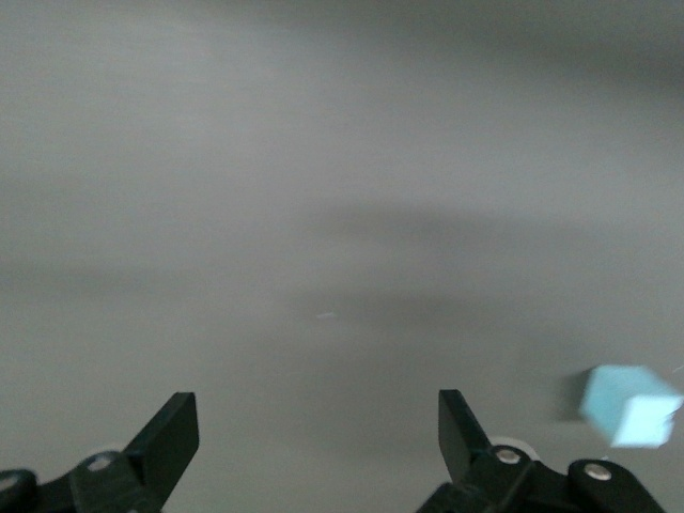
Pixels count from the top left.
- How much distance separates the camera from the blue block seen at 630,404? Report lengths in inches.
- 16.8 inches.
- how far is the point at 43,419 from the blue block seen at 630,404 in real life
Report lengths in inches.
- 24.7 inches.
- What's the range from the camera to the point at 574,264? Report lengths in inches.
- 17.1 inches.
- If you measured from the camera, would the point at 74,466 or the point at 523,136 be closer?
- The point at 523,136.
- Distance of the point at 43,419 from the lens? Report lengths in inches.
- 17.8 inches.
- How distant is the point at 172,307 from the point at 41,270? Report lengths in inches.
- 5.1 inches.
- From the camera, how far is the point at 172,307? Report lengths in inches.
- 16.7 inches.
